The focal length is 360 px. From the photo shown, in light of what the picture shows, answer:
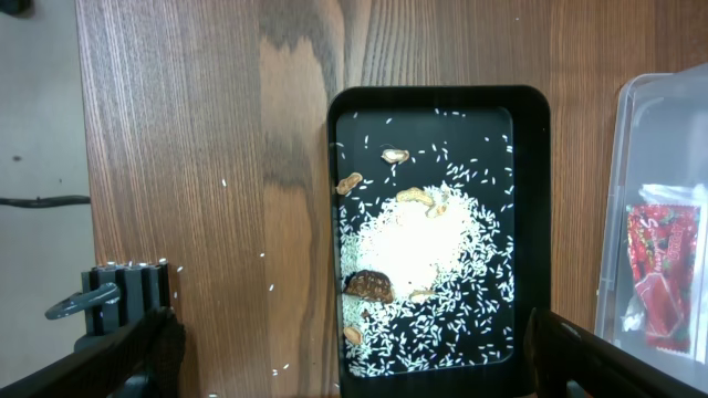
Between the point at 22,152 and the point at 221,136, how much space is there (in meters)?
1.11

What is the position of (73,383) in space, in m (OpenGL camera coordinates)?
(-0.048, -0.031, -0.061)

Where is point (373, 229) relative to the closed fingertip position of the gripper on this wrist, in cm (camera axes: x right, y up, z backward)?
(1.8, 0.7, -23.1)

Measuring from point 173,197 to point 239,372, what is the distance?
168 millimetres

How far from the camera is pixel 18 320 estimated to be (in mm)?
1046

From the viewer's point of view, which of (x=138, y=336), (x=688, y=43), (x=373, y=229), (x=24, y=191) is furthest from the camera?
(x=24, y=191)

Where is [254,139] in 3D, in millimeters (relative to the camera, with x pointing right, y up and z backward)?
(-87, 53, -314)

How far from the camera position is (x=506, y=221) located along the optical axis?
13.45 inches

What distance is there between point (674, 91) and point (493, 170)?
0.20m

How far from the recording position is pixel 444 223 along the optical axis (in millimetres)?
334

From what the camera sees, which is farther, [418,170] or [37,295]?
[37,295]

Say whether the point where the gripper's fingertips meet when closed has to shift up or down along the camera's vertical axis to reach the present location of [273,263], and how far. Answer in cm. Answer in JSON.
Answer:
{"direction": "down", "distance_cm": 2.4}

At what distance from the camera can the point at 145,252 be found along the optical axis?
310mm

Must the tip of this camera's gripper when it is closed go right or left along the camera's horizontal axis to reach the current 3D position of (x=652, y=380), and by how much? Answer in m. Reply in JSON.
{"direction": "right", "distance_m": 0.050}

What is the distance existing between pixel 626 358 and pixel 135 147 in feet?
1.13

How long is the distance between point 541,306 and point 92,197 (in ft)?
1.32

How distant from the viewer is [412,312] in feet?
1.10

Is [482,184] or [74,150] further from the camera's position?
[74,150]

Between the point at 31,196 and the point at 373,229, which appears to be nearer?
the point at 373,229

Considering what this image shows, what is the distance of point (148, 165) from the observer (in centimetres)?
30.5

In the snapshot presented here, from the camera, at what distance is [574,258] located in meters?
0.36

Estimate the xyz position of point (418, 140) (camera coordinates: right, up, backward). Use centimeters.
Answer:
(5.8, 5.4, -32.7)

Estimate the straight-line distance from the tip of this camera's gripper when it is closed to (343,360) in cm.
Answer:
26.2

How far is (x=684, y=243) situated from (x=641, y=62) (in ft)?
0.59

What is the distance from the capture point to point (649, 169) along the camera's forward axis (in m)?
0.34

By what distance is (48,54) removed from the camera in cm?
101.6

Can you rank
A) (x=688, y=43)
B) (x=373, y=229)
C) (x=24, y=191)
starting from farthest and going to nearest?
(x=24, y=191) → (x=688, y=43) → (x=373, y=229)
